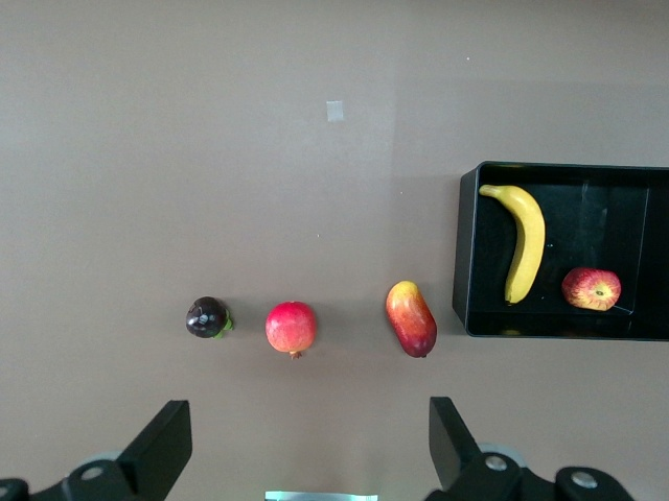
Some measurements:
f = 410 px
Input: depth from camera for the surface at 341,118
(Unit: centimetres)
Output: 61.7
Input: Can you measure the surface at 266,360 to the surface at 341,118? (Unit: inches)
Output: 16.0
